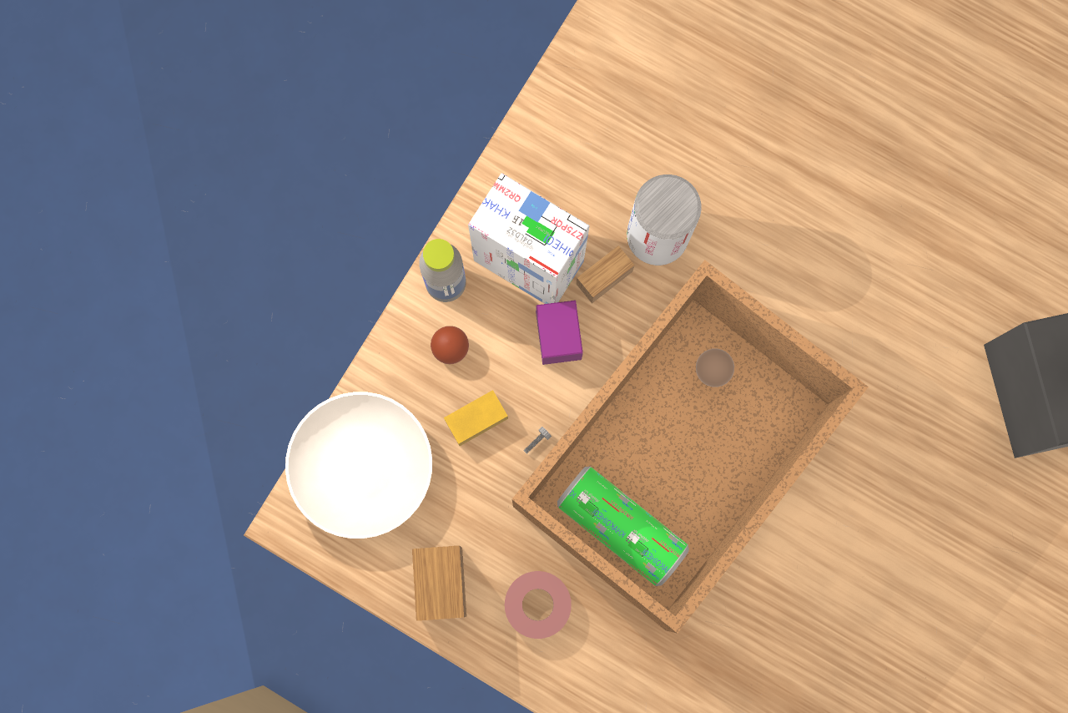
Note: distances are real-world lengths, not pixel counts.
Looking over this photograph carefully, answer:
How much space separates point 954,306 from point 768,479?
0.893ft

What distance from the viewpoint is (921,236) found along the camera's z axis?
155.1cm

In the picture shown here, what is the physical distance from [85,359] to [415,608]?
120.5cm

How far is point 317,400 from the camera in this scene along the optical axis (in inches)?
94.86

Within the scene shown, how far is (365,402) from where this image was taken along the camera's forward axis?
4.908ft

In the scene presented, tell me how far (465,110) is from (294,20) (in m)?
0.338

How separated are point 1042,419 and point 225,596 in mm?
1410

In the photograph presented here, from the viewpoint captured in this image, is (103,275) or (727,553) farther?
(103,275)

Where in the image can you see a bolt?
(537, 440)

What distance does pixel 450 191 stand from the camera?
2469mm

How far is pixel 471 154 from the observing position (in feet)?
8.135

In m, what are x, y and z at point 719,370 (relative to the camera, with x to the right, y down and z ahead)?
(0.190, 0.014, 1.484)

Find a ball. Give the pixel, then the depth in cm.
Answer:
[450, 345], 148.9 cm

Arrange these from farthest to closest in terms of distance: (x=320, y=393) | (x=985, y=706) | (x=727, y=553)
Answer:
(x=320, y=393) → (x=985, y=706) → (x=727, y=553)

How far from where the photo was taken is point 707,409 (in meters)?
1.516

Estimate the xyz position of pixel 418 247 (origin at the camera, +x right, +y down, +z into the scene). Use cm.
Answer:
(-19.5, -18.4, 245.3)

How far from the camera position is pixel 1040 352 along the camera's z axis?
1400 mm

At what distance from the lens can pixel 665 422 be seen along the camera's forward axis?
1.514m

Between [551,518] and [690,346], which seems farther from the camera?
[690,346]
